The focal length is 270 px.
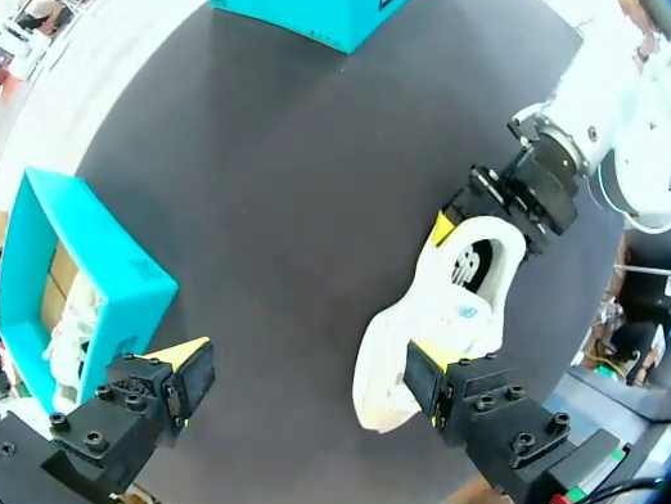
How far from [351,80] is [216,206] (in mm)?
253

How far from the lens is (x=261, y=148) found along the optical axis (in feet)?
1.06

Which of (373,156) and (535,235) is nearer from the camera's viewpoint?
(535,235)

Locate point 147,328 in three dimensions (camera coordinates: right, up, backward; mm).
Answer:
(-256, -110, -299)

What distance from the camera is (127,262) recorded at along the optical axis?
265 mm

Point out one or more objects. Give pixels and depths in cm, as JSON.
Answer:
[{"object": "shoe", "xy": [436, 325], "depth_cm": 24.4}]

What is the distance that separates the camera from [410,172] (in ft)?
1.08

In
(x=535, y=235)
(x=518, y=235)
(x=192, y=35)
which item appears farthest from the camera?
(x=192, y=35)

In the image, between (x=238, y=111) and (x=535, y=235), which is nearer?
(x=535, y=235)

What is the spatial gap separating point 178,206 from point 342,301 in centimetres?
25.5

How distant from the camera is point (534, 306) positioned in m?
0.34

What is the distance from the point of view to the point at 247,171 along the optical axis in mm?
325

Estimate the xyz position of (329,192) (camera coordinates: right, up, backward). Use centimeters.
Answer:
(-0.7, 7.3, -32.7)

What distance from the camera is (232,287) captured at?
329 mm

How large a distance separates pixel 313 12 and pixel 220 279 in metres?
0.38

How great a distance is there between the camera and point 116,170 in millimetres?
319

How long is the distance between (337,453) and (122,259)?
1.360ft

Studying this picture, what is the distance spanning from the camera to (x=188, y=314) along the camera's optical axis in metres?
0.33
